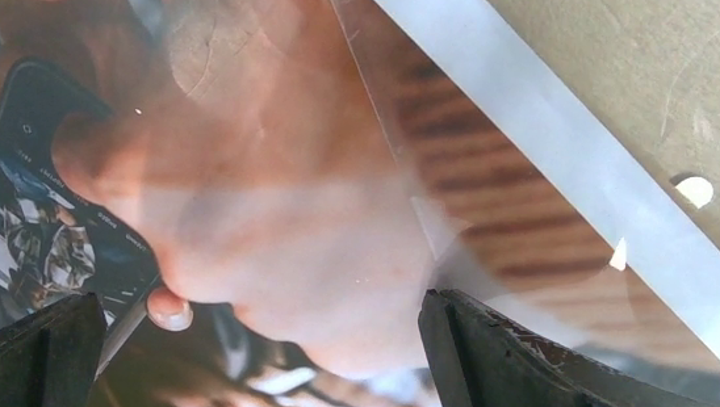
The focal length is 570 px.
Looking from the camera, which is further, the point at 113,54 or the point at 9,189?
the point at 9,189

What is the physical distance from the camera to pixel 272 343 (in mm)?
176

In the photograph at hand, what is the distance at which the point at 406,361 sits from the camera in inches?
6.63

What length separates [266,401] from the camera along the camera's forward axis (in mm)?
191

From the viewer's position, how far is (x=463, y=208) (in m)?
0.14

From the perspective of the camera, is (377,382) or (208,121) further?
(377,382)

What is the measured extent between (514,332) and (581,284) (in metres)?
0.04

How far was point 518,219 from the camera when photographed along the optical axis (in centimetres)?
14.0

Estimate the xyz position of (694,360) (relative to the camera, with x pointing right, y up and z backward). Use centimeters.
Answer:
(8.3, -3.9, -14.9)

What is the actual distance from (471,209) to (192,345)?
0.345 feet

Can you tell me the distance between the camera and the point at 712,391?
0.15m

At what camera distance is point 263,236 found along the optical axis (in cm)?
15.8

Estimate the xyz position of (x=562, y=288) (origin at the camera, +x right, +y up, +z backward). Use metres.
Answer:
(0.050, -0.021, -0.147)

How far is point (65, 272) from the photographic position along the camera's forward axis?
181mm

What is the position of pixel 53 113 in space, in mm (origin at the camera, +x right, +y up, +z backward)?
(-87, 26, -151)

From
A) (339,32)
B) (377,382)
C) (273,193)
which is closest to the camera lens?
(339,32)

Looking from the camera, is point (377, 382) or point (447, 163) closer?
point (447, 163)

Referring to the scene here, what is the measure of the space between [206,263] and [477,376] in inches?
3.37

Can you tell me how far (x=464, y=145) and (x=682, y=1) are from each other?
0.160ft

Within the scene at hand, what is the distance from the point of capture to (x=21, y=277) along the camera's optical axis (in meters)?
0.19

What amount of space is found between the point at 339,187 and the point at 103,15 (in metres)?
0.07

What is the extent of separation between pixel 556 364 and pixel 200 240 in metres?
0.10

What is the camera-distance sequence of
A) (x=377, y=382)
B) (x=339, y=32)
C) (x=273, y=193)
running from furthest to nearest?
1. (x=377, y=382)
2. (x=273, y=193)
3. (x=339, y=32)
